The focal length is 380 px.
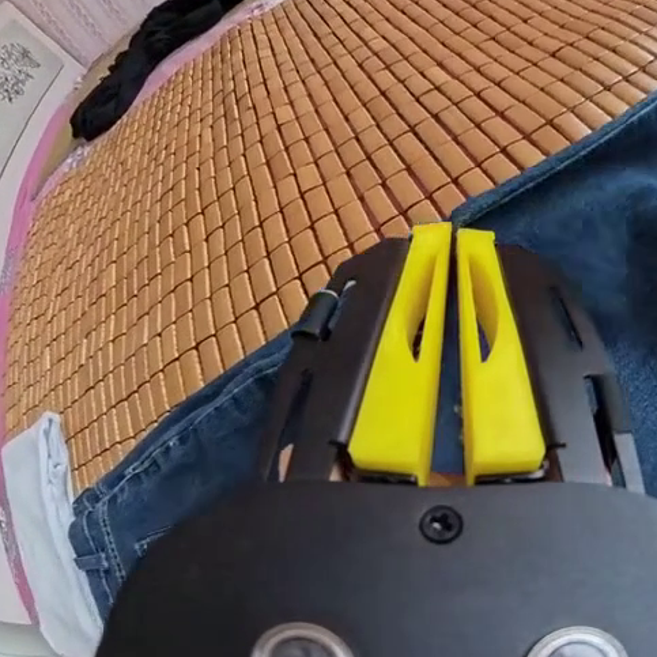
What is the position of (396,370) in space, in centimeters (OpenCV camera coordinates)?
(1.4, 0.9, 8.1)

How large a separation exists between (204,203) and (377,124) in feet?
0.848

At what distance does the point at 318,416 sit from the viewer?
77 millimetres

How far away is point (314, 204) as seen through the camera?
0.393 meters

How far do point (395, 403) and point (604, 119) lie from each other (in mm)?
358

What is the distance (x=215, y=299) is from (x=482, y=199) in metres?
0.298

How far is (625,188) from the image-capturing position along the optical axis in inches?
8.40

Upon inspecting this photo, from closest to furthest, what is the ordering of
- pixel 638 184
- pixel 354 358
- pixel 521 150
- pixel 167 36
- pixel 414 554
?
1. pixel 414 554
2. pixel 354 358
3. pixel 638 184
4. pixel 521 150
5. pixel 167 36

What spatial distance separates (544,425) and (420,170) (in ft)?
1.070

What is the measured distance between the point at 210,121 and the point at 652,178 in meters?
0.646

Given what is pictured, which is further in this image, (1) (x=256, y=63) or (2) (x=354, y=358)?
(1) (x=256, y=63)

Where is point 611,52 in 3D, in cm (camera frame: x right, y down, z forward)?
(29.7, -29.6, 26.0)

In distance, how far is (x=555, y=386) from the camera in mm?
68

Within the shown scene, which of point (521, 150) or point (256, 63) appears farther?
point (256, 63)

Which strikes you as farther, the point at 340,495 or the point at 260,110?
the point at 260,110

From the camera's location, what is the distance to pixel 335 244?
1.182ft

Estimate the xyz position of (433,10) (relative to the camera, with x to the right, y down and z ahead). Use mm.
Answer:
(127, -470, 424)

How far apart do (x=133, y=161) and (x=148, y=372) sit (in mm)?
477

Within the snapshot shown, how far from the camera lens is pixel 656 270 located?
195 millimetres

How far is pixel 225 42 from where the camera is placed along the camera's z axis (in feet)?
2.350

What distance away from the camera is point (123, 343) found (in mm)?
510

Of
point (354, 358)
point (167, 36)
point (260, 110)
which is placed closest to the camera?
point (354, 358)

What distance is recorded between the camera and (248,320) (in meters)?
0.391
